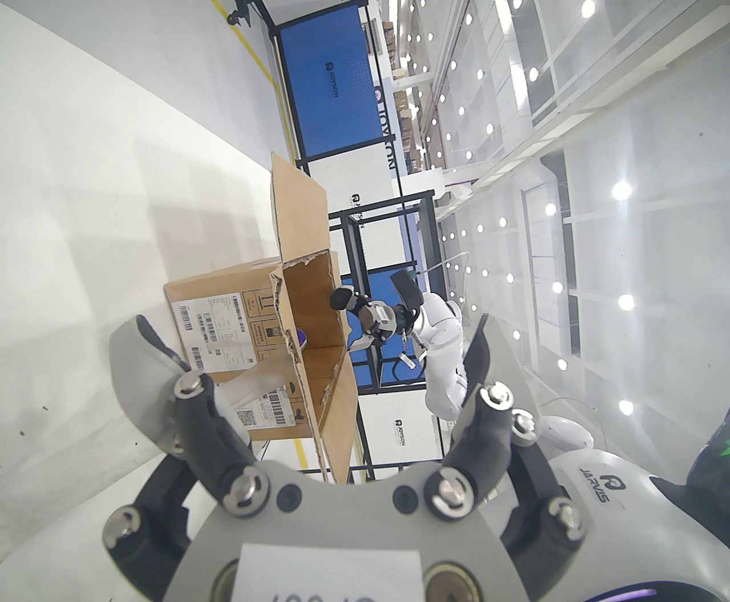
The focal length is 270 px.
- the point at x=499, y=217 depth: 5132mm
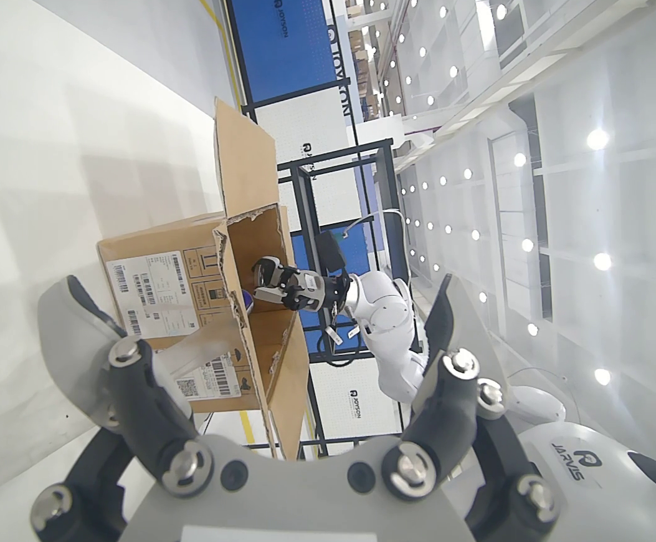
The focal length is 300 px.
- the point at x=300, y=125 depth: 3089mm
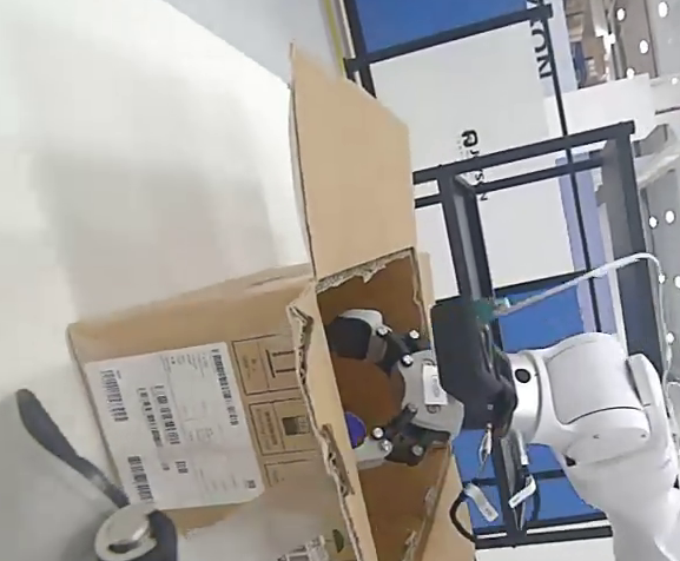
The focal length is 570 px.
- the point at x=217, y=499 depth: 353mm
